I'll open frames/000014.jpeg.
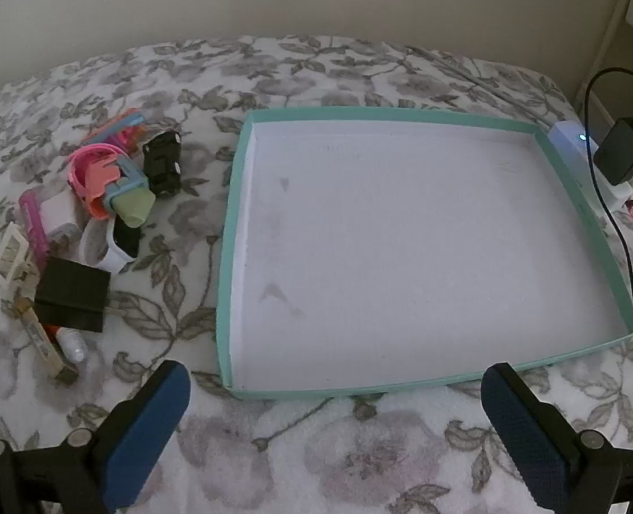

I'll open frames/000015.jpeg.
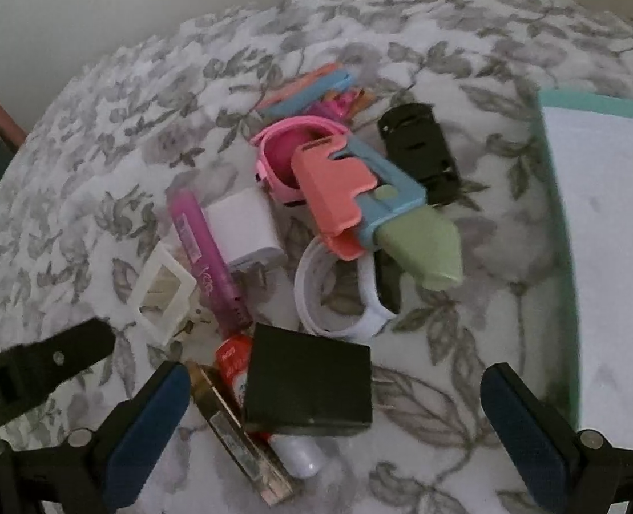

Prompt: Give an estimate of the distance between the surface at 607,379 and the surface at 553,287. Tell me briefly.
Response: Looks like 2.2 inches.

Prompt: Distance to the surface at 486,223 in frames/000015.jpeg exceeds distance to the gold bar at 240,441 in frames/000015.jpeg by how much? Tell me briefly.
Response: The surface at 486,223 in frames/000015.jpeg is farther by 1.2 inches.

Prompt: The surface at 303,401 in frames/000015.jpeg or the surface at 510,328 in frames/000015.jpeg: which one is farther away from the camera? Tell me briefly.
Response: The surface at 510,328 in frames/000015.jpeg sits farther back.

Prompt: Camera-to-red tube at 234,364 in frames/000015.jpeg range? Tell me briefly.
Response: Estimated at 6.4 inches.

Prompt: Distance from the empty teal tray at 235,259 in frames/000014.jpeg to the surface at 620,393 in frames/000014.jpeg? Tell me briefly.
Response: I get 12.5 inches.

